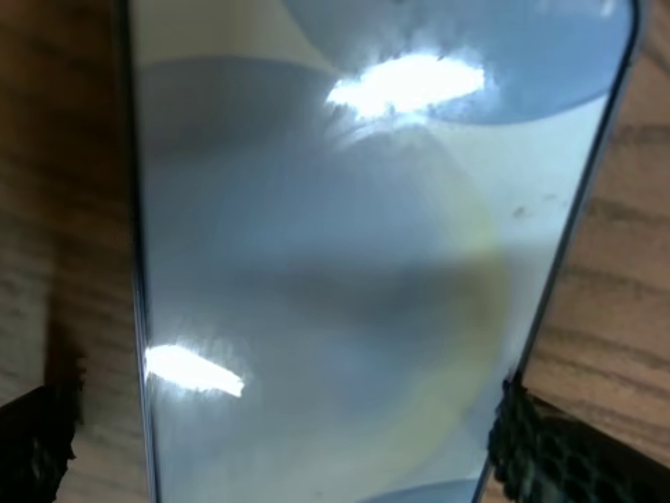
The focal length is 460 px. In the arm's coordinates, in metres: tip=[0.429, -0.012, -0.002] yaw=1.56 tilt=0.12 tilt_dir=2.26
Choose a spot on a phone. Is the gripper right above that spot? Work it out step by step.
Phone: pixel (369, 133)
Where the gripper would land: (282, 395)
Gap right in the picture ≈ 0.014 m
Gap up in the picture ≈ 0.057 m
Picture right, in the arm's axes = (cos(yaw), sin(yaw)) = (cos(1.56), sin(1.56)) = (0.011, 1.000)
Picture up, in the arm's axes = (-sin(yaw), cos(yaw)) = (-1.000, 0.011)
Move = gap right × picture right + gap up × picture up = 0.014 × (0.011, 1.000) + 0.057 × (-1.000, 0.011) = (-0.057, 0.015) m
Goal = tip + move = (0.429, -0.012) + (-0.057, 0.015) = (0.372, 0.003) m
Distance to move = √((-0.057)² + 0.015²) = 0.059 m
Lined up (within 0.02 m)? 0.059 ≥ 0.02, so no
